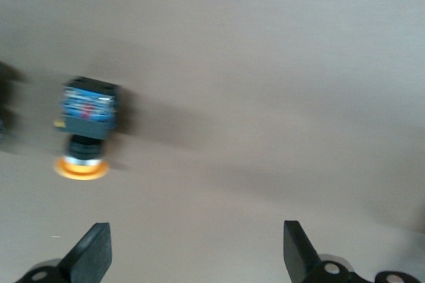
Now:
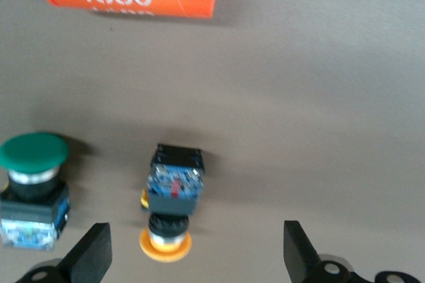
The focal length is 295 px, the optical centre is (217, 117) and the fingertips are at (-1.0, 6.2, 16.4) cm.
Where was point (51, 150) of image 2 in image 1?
out of view
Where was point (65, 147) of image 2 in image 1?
out of view
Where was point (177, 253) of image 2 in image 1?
[90, 174]
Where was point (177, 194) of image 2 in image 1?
[88, 116]
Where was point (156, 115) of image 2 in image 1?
[77, 48]
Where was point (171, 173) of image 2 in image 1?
[82, 96]
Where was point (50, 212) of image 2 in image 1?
out of view
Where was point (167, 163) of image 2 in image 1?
[80, 88]
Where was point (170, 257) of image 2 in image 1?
[82, 177]
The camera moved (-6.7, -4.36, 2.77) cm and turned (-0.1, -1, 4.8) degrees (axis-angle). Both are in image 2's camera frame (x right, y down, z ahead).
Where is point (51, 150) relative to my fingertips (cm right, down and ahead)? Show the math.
Match in image 1: out of view, so can't triangulate
Depth by eye ~ 18.8 cm
Right of the camera ~ -10.7 cm
Down from the camera ~ 2.2 cm
From the fingertips = (right, down, depth) - fingertips = (-10.7, 2.2, 18.8) - (-1.0, 6.2, 16.4) = (-9.7, -4.0, 2.4) cm
Between the fingers? no
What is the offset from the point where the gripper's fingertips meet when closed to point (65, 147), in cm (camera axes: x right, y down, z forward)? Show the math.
Match in image 1: out of view, so can't triangulate
Depth by eye ~ 19.5 cm
Right of the camera ~ -10.2 cm
Down from the camera ~ 2.0 cm
From the fingertips = (right, down, depth) - fingertips = (-10.2, 2.0, 19.5) - (-1.0, 6.2, 16.4) = (-9.2, -4.2, 3.1) cm
Between the fingers? no
